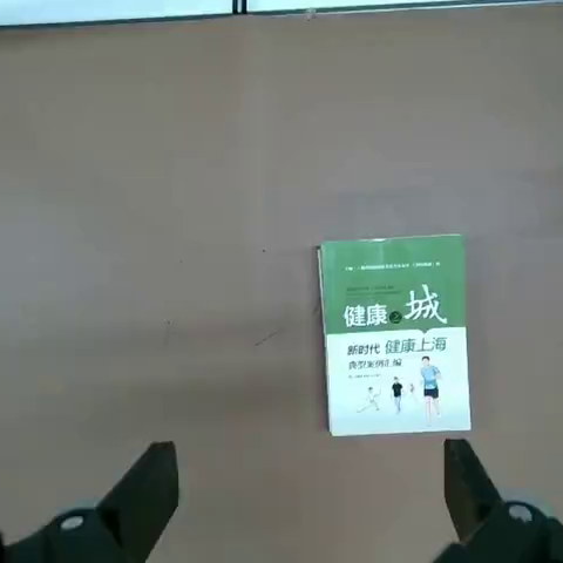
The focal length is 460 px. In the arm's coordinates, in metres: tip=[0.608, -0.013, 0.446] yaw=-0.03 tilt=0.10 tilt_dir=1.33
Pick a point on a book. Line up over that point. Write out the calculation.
Book: at (393, 292)
Where the gripper would land: (326, 323)
Gap right in the image ≈ 0.082 m
Gap up in the image ≈ 0.036 m
Image right, in the arm's axes = (cos(yaw), sin(yaw)) = (cos(-0.03), sin(-0.03)) = (1.000, -0.030)
Image up, in the arm's axes = (-sin(yaw), cos(yaw)) = (0.030, 1.000)
Move = gap right * image right + gap up * image up = 0.082 * (1.000, -0.030) + 0.036 * (0.030, 1.000) = (0.083, 0.034) m
Target = tip + move = (0.608, -0.013) + (0.083, 0.034) = (0.691, 0.021) m
Length of the move = sqrt(0.083^2 + 0.034^2) = 0.090 m
Lined up already (within 0.02 m)? 0.090 >= 0.02, so no
